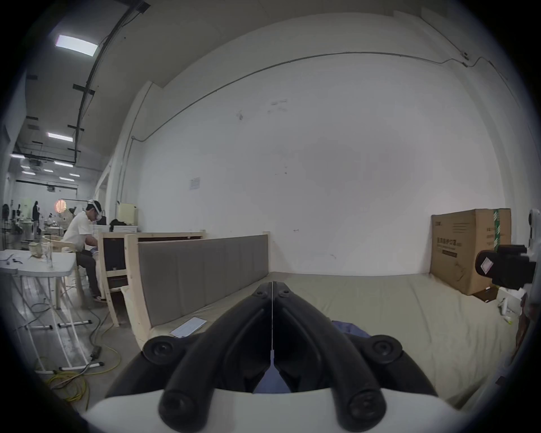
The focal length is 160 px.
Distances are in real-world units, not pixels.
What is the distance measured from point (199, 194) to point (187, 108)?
6.541 ft

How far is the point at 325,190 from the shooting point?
4.394 feet

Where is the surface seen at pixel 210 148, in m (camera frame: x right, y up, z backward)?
(-0.815, 0.933, -1.952)

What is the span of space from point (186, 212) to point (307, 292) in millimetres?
1874

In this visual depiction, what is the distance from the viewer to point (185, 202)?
2074 millimetres

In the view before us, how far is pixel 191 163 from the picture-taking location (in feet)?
6.856

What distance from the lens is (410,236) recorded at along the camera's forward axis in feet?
3.291

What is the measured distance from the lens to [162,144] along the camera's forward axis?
2.606 metres

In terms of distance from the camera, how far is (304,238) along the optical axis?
1.392 metres

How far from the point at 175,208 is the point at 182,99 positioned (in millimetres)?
2456

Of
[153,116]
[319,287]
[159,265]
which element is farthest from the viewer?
[153,116]

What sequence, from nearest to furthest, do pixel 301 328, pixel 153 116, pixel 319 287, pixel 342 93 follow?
pixel 301 328, pixel 319 287, pixel 342 93, pixel 153 116

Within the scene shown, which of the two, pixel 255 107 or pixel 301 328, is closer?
pixel 301 328

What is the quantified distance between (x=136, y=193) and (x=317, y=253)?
4.117 meters

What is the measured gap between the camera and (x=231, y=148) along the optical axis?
179.4 cm

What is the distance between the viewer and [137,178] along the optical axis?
3048mm

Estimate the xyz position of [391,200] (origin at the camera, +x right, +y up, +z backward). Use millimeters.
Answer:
(1013, 139, -1094)

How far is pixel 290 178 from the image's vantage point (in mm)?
1476

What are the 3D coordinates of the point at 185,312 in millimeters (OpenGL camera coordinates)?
(-398, -447, -595)

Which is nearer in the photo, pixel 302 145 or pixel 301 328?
pixel 301 328

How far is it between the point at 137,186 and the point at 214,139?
273.1 centimetres

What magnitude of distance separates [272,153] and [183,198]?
145.5 centimetres
